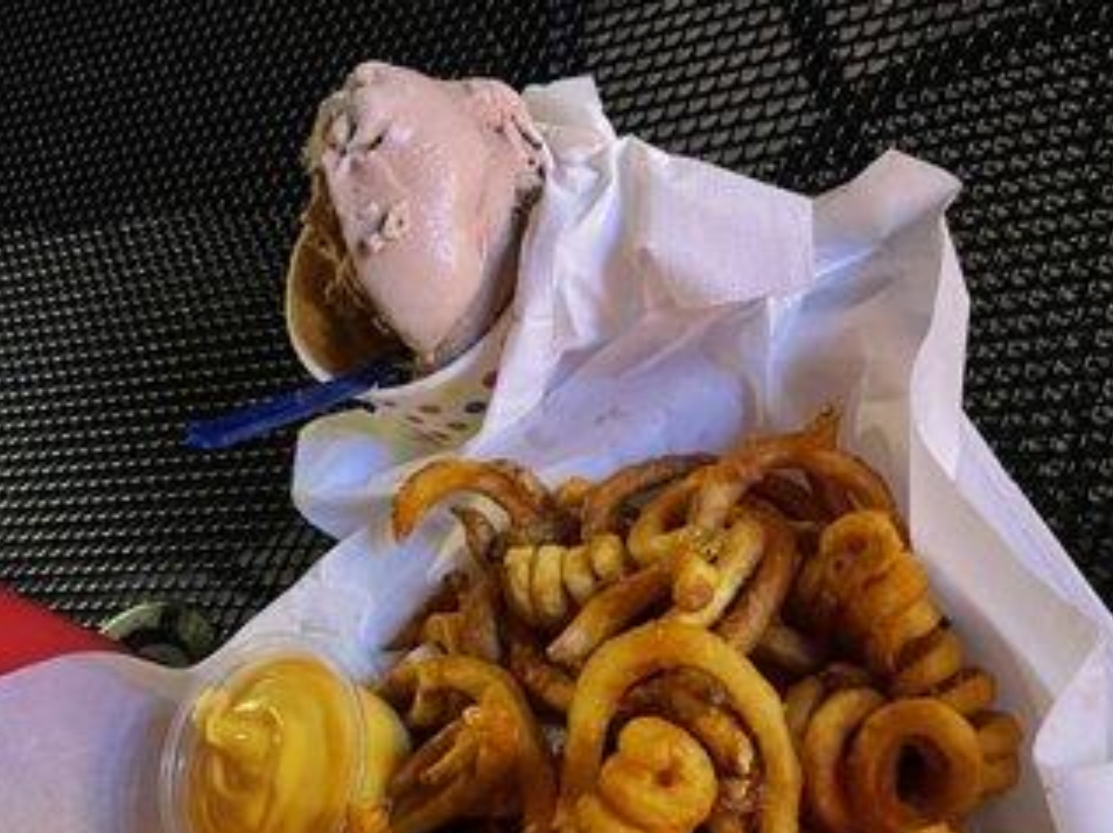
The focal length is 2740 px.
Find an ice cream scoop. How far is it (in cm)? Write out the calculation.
Position in the image: (411, 215)
Edges: (351, 365), (460, 82)
Size in the image = √((460 − 351)² + (365 − 82)²) = 303 px
Actual size ≈ 6.6 cm
Depth = focal length × actual size / size in the image = 2740 × 6.6 / 303 = 59.7 cm
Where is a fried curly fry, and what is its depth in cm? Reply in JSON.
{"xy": [778, 806], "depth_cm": 55.1}
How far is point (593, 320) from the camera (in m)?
0.623
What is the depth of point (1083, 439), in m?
0.600
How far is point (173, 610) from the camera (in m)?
0.696
